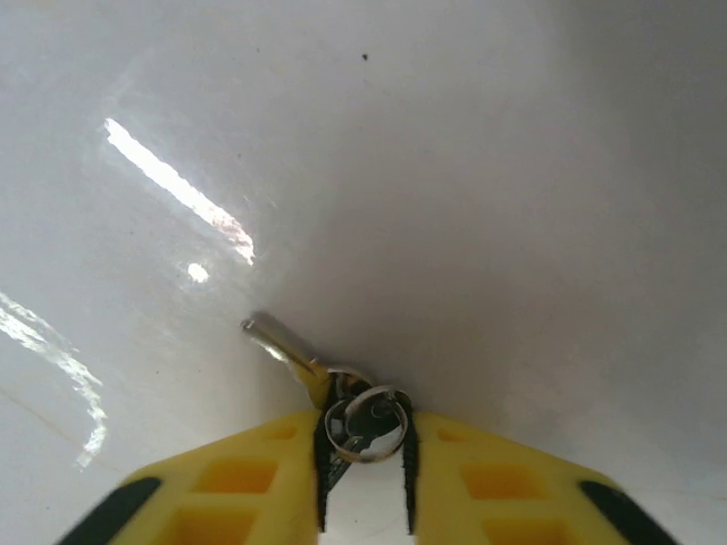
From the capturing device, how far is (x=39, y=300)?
8.5 centimetres

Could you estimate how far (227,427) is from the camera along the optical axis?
94 millimetres

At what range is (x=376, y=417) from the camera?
0.09 metres

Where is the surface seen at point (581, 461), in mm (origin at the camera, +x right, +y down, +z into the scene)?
(47, 40, 94)

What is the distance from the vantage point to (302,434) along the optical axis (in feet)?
0.26

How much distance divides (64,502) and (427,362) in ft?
0.30

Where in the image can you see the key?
[284,346]

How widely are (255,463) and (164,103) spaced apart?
60 mm

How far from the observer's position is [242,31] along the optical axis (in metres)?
0.07

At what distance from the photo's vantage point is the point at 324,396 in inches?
3.46

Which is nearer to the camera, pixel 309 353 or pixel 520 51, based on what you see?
pixel 520 51

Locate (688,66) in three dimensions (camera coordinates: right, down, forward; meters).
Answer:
(0.049, -0.031, 0.066)

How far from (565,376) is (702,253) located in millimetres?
32

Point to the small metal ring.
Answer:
(366, 418)

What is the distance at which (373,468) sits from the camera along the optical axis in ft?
0.32

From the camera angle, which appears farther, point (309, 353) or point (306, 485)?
point (309, 353)

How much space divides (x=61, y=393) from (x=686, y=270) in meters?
0.12

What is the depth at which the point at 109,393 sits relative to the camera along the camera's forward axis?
9.2 centimetres
